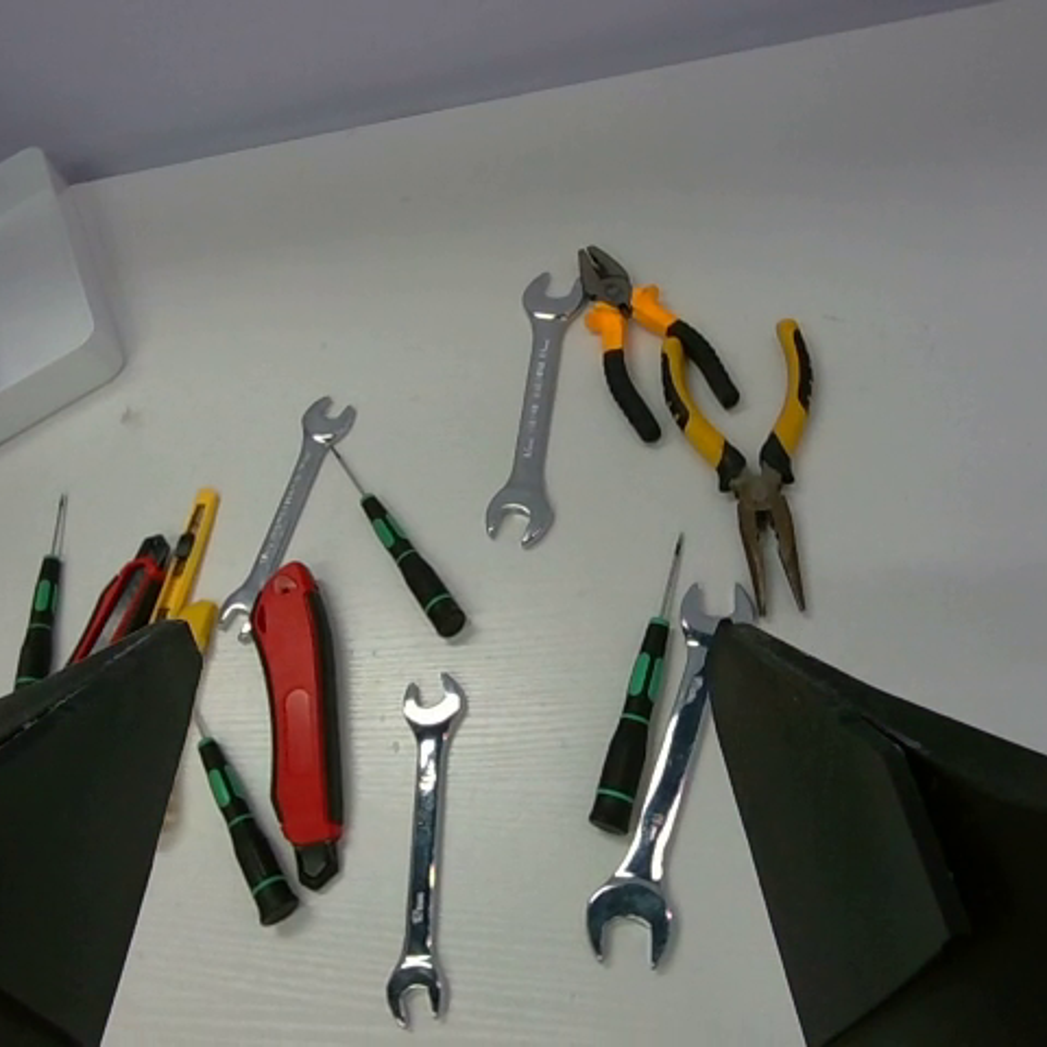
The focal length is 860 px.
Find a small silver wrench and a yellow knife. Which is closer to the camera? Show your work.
Small silver wrench: pixel (426, 851), depth ≈ 37.8 cm
Yellow knife: pixel (188, 559), depth ≈ 49.2 cm
Compare the depths: 37.8 < 49.2
Closer to the camera: small silver wrench
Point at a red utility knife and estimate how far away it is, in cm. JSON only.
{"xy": [295, 733], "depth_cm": 40.6}
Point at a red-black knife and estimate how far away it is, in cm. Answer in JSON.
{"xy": [116, 609], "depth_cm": 48.1}
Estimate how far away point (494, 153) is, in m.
0.59
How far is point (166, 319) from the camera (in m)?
0.60
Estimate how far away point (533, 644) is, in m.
0.41
